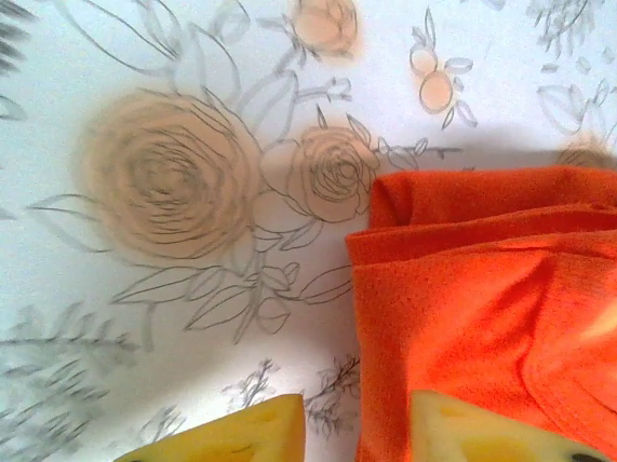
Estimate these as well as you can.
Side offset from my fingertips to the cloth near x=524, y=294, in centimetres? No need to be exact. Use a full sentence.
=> Relative to the jaws, the side-to-side position of the cloth near x=524, y=294 is 5 cm right.
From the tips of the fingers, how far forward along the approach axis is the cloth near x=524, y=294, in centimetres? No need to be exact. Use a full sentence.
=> The forward distance from the fingertips along the tool axis to the cloth near x=524, y=294 is 3 cm.
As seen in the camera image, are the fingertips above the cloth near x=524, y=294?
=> No.
